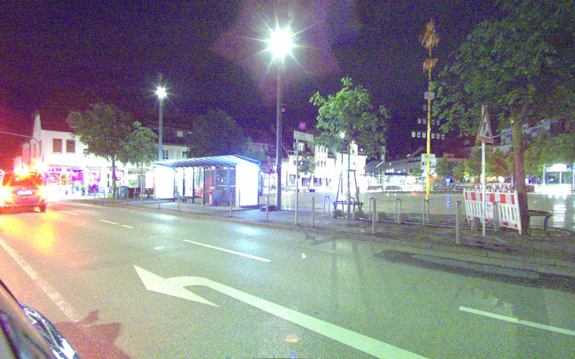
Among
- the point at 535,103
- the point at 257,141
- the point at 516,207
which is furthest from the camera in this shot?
the point at 257,141

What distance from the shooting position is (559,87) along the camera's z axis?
8.12 m

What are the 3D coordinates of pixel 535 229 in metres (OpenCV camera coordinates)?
(6.96, 1.36, 8.22)

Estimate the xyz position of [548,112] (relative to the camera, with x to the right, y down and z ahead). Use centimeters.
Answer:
(728, -175, 818)

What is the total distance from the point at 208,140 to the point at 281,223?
25.5 meters

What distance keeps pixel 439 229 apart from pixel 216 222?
24.1 feet

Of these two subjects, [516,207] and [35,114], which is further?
[35,114]

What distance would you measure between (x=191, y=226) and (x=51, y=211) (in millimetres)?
10175

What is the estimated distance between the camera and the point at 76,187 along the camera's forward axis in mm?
32408

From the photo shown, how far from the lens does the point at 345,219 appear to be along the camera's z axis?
36.1 feet

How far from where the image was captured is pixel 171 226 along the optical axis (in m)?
9.82

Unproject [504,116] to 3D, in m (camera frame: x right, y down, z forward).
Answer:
(5.90, -1.60, 7.94)

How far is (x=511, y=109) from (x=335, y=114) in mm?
5193

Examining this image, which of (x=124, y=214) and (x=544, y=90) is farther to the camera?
(x=124, y=214)

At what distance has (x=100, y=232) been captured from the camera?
852 cm

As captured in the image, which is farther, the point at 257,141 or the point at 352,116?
the point at 257,141

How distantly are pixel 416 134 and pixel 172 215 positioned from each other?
1837 centimetres

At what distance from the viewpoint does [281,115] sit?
14128 mm

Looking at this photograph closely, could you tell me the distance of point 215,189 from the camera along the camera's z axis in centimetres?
1776

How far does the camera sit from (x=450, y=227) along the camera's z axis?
8765 millimetres

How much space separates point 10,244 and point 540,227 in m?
13.6

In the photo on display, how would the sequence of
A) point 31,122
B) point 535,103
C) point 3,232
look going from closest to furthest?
point 535,103 < point 3,232 < point 31,122

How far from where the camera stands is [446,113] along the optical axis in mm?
9179
